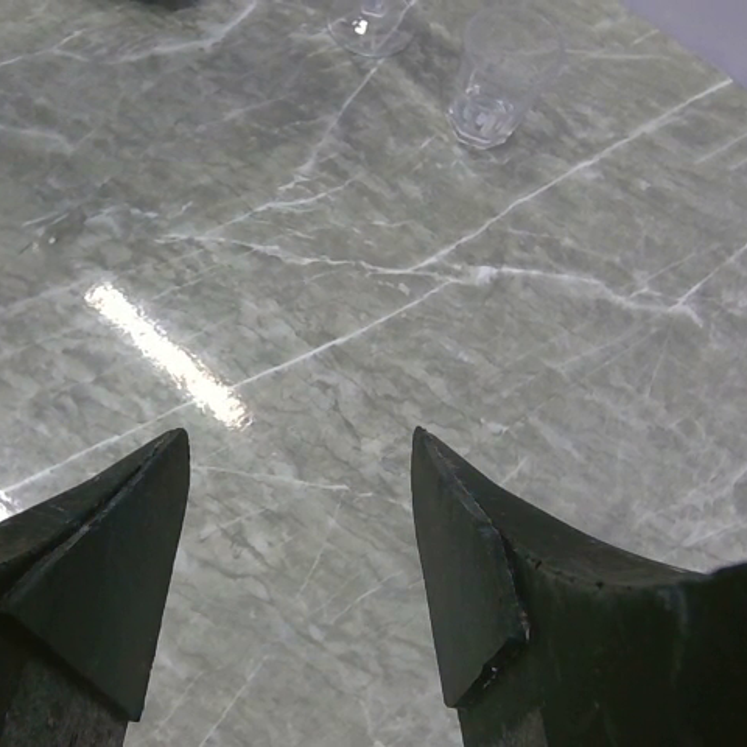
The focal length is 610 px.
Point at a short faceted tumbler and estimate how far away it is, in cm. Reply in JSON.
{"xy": [512, 47], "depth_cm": 46.0}
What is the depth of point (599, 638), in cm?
4.9
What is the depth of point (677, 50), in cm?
47.5
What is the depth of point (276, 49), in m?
0.45
